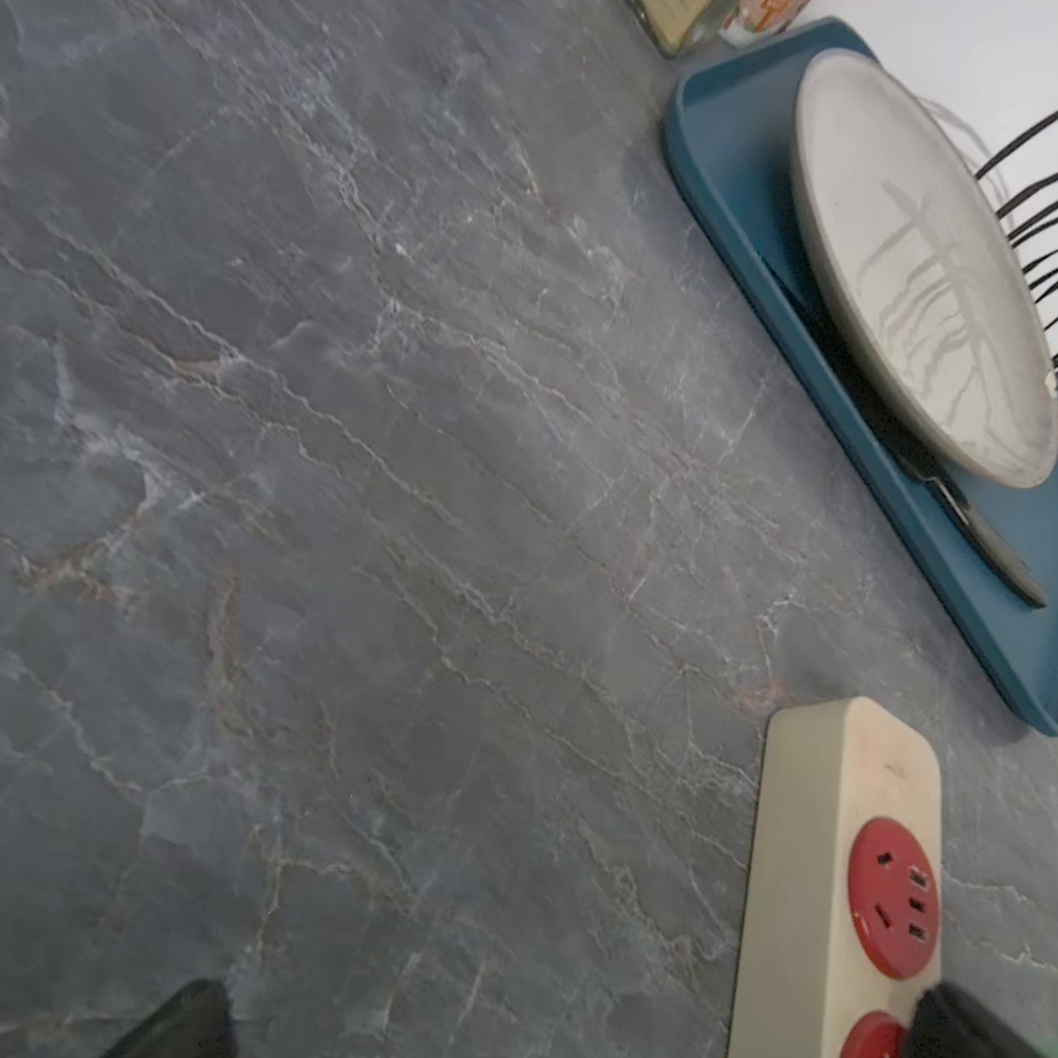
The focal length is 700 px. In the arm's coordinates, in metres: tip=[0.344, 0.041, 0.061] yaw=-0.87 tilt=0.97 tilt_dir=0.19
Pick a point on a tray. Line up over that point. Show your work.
Tray: pixel (729, 120)
Spot straight below the gripper: (409, 963)
Error right in the image ≈ 0.112 m
Error up in the image ≈ 0.289 m
Image right, in the arm's axes = (cos(yaw), sin(yaw)) = (cos(-0.87), sin(-0.87)) = (0.645, -0.764)
Image up, in the arm's axes = (-sin(yaw), cos(yaw)) = (0.764, 0.645)
Move = error right × image right + error up × image up = 0.112 × (0.645, -0.764) + 0.289 × (0.764, 0.645) = (0.293, 0.101) m
New position = tip + move = (0.344, 0.041) + (0.293, 0.101) = (0.637, 0.142) m
Distance to move = √(0.293² + 0.101²) = 0.310 m
Lined up already (within 0.02 m)? 0.310 ≥ 0.02, so no
